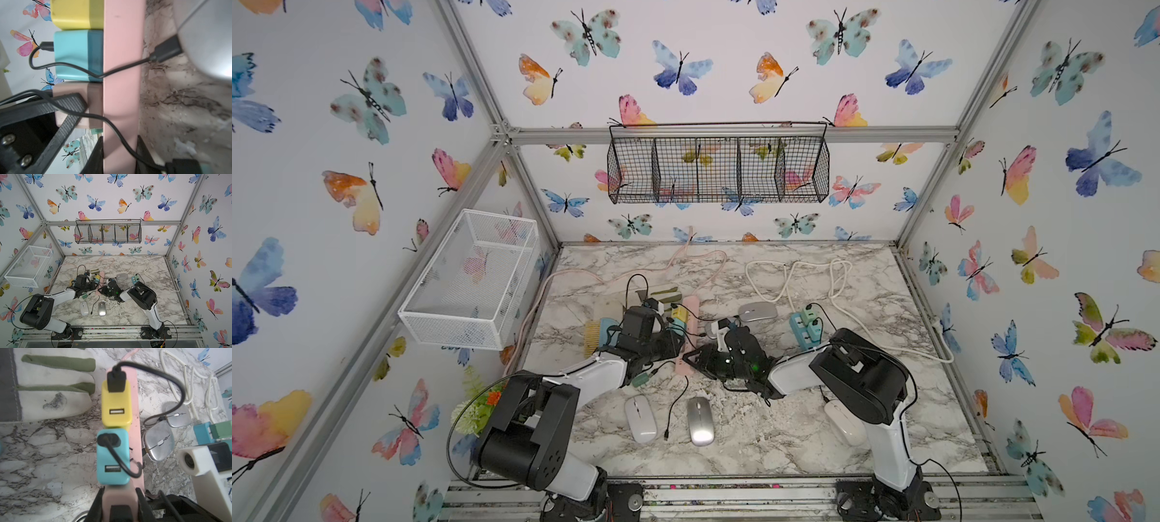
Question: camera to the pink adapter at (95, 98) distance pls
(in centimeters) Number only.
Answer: 8.7

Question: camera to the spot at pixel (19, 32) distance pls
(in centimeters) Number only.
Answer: 42.1

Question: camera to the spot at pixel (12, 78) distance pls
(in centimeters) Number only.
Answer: 43.1

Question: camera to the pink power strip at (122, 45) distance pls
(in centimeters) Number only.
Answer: 6.3

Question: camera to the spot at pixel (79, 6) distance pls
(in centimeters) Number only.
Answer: 7.0

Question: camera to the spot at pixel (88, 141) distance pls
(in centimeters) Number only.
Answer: 36.7

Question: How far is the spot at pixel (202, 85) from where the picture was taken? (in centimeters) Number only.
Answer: 6.2

